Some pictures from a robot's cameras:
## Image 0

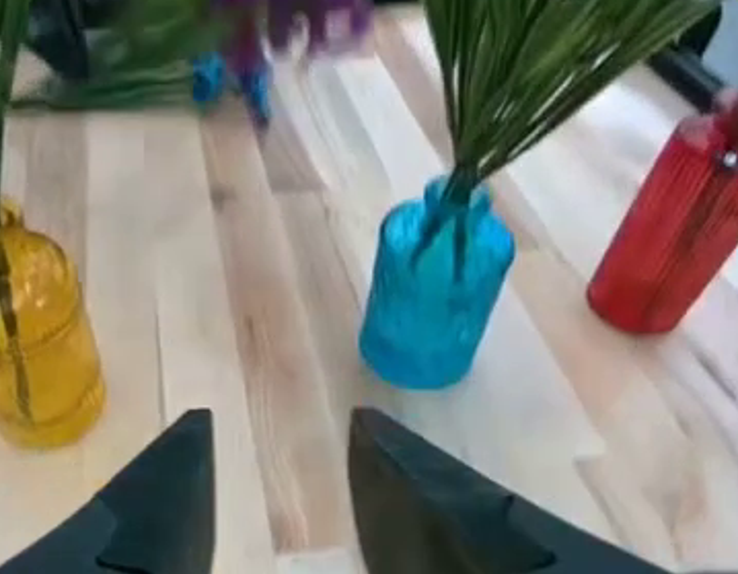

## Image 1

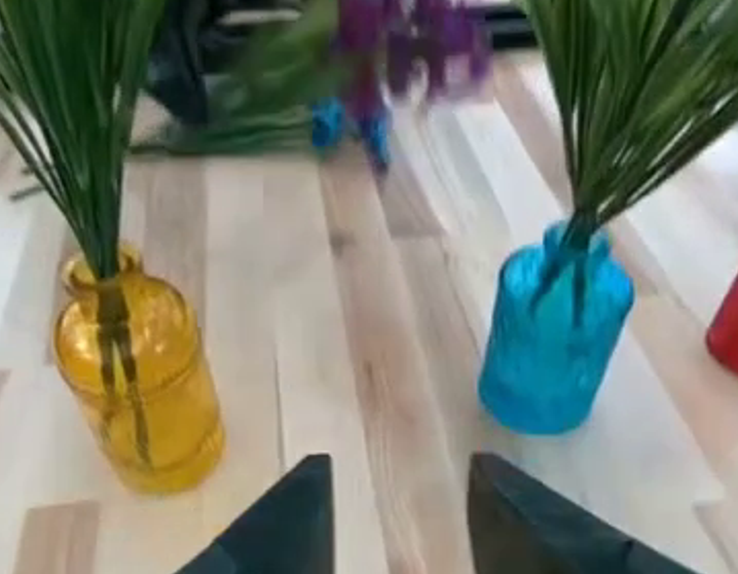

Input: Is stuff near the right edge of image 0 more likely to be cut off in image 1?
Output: Yes.
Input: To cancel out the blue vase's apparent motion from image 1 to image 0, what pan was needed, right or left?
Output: Left.
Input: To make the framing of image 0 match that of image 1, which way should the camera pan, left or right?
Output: Left.
